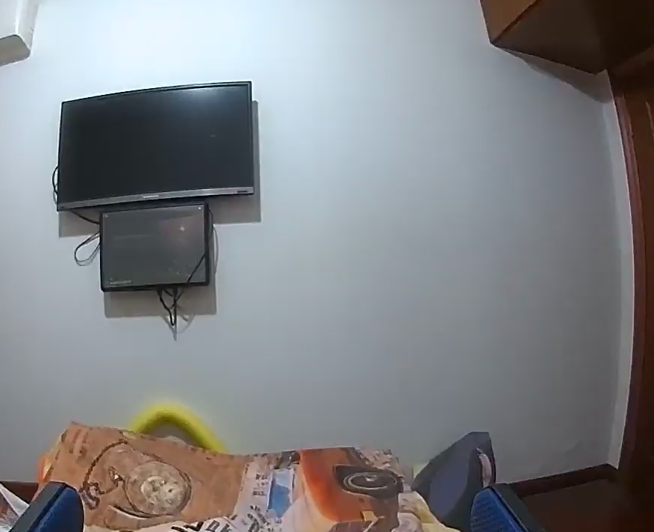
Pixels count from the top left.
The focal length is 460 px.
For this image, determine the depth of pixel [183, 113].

155.6 centimeters.

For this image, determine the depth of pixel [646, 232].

174.2 centimeters.

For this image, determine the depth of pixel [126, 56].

160.1 centimeters.

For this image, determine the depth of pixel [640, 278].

178.2 centimeters.

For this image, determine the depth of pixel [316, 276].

166.4 centimeters.

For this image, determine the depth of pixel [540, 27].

162.5 centimeters.

